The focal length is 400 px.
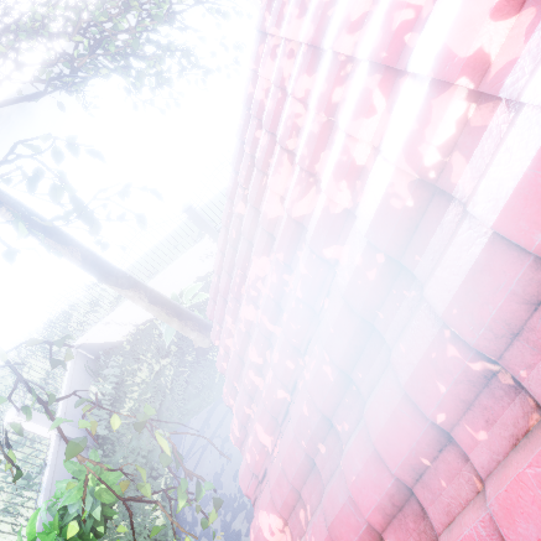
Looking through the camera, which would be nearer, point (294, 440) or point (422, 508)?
point (422, 508)

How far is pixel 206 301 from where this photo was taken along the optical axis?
12770 millimetres

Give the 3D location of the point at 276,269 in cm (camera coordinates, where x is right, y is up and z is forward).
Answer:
(5, 2, 348)

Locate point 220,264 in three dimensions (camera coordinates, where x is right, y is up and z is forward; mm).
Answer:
(-731, 101, 5824)

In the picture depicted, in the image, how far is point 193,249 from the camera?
12.8 m

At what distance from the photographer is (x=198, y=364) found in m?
10.9

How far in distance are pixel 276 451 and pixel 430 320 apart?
93.8 inches

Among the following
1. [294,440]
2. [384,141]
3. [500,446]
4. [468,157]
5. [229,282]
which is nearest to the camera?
[500,446]

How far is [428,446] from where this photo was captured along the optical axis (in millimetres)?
1756

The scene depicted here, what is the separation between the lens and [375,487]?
205cm

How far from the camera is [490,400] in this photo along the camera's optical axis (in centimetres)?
150

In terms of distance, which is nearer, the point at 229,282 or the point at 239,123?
the point at 239,123

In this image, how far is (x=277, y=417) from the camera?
351 cm

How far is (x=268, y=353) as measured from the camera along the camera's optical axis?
12.6 ft

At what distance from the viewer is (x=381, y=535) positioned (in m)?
2.07

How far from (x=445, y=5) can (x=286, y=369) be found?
2.60 meters

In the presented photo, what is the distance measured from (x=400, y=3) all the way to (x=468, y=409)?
195 cm

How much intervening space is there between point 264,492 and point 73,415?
34.1ft

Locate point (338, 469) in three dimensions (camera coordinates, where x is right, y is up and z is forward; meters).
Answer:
(0.41, -1.21, 2.49)

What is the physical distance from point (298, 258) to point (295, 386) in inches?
40.5

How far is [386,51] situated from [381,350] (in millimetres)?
1594

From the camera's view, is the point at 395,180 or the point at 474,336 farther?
the point at 395,180

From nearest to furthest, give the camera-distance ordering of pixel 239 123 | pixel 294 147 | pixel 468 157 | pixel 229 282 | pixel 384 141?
pixel 468 157
pixel 384 141
pixel 294 147
pixel 239 123
pixel 229 282
